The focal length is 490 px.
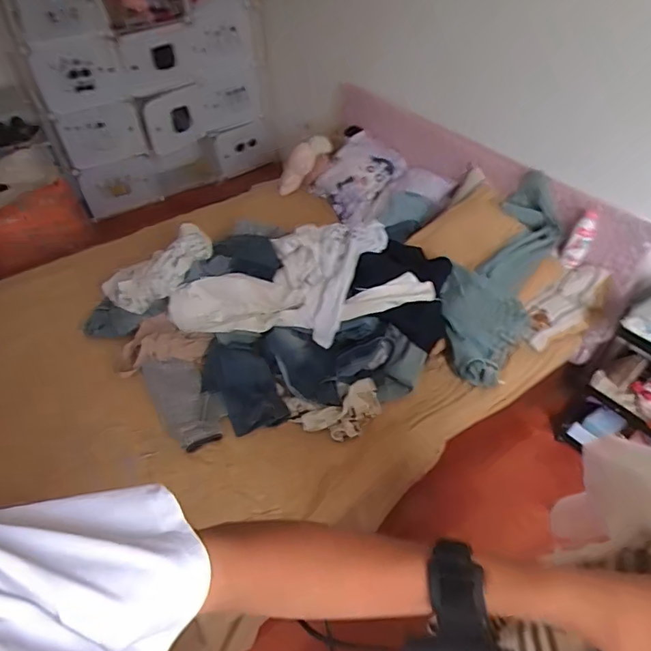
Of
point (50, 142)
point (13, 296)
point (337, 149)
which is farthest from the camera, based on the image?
point (50, 142)

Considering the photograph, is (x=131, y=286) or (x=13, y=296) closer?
(x=131, y=286)

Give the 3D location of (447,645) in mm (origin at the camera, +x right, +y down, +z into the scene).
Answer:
(85, 225, 343)

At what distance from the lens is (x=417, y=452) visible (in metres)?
1.36

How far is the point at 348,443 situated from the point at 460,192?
1.03m

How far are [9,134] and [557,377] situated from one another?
2653mm

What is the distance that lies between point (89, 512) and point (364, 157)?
1.90 meters

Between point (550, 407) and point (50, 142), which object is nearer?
point (550, 407)

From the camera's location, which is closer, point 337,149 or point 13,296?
point 13,296

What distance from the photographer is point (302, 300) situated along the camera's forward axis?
1485mm

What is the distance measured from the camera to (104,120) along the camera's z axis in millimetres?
2523

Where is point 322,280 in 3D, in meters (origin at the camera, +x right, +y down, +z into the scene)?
(-0.009, -0.137, 1.498)

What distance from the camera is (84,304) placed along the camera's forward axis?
1.67 meters

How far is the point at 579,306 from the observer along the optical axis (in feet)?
4.95

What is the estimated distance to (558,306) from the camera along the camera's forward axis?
150.7 cm

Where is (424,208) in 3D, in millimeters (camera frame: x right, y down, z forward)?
(400, -472, 1973)

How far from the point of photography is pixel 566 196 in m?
1.55

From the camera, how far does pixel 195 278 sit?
154.8 centimetres

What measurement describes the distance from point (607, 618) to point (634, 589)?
2.7 centimetres

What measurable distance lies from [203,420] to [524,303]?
102.4 cm

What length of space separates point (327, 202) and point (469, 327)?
931 millimetres

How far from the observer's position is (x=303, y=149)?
228.4cm

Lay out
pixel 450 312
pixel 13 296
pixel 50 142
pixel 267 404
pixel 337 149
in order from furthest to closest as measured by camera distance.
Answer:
pixel 50 142
pixel 337 149
pixel 13 296
pixel 450 312
pixel 267 404
